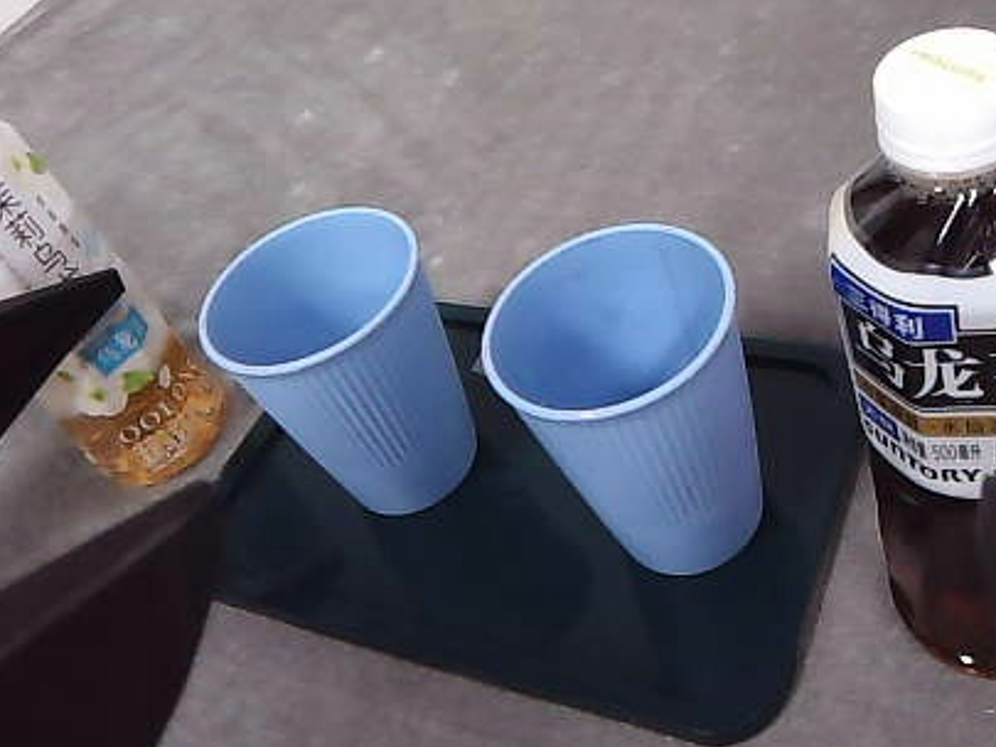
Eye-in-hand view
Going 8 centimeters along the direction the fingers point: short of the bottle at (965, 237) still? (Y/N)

Y

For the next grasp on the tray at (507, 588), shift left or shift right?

left

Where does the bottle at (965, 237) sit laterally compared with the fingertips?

right 7.5 centimeters

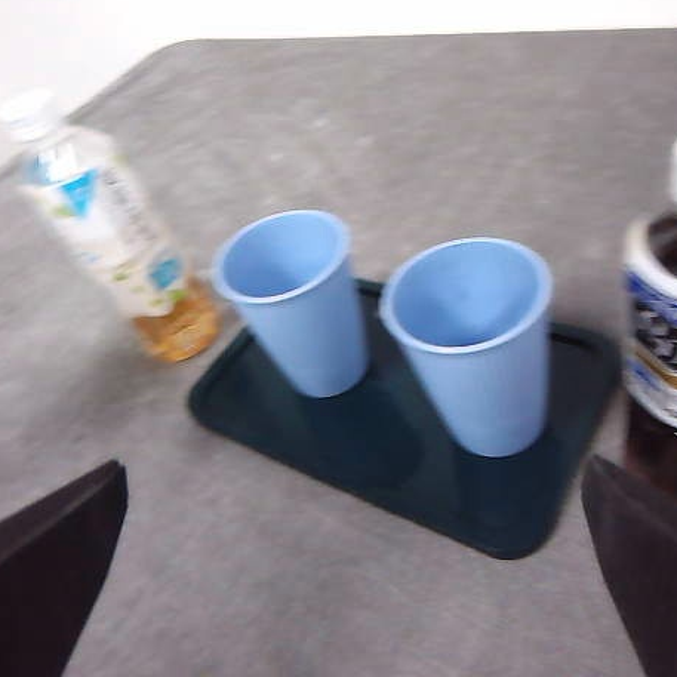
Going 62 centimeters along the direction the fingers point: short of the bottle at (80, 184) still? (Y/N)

N

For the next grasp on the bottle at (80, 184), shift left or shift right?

left

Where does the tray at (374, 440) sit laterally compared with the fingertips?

right 1.2 centimeters

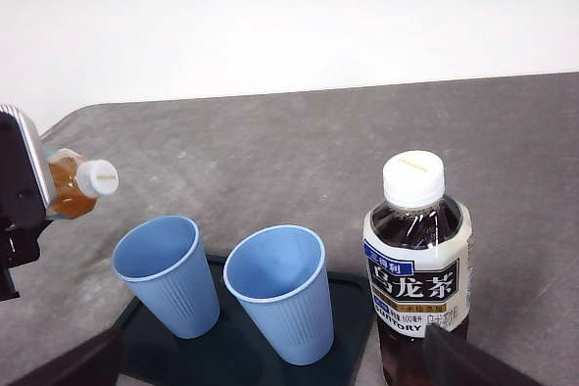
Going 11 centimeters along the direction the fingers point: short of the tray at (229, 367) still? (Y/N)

Y

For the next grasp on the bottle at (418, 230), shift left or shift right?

right

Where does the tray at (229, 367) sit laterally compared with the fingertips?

left 4.0 centimeters

